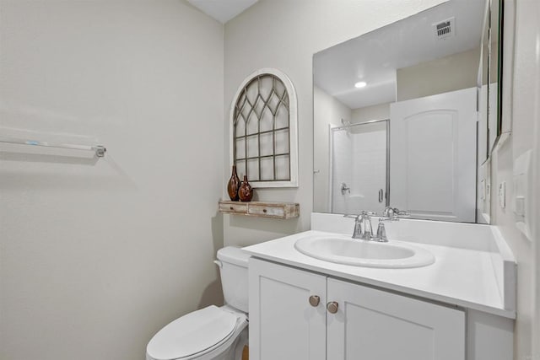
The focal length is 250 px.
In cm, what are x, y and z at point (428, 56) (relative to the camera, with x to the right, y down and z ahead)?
(70, -55, 111)

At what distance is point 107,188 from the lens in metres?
1.31

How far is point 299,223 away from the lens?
4.97ft

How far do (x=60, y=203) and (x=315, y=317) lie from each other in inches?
47.8

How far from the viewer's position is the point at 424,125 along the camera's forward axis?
1.10m

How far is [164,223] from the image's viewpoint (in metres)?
1.55

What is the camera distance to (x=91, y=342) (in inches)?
48.4

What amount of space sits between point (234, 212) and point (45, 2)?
1.40 meters

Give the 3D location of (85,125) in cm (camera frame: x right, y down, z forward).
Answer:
(-91, -27, 124)

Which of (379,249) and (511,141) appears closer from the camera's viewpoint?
(511,141)

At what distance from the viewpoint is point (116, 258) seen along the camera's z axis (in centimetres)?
133

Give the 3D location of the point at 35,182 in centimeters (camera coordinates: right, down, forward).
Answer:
(-102, 1, 109)

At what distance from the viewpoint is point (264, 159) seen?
1.69m

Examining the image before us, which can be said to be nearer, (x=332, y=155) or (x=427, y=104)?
(x=427, y=104)

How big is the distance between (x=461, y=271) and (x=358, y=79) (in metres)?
0.98

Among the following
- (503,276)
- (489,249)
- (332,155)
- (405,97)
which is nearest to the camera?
(503,276)

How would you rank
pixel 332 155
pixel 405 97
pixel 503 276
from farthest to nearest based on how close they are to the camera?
1. pixel 332 155
2. pixel 405 97
3. pixel 503 276

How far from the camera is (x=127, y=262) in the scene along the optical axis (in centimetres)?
138

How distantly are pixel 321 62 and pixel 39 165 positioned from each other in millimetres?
1472

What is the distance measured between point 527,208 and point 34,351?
5.58 ft

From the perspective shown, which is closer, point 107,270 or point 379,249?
point 379,249

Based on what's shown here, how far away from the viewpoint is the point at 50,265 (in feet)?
3.69

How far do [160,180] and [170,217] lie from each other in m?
0.24
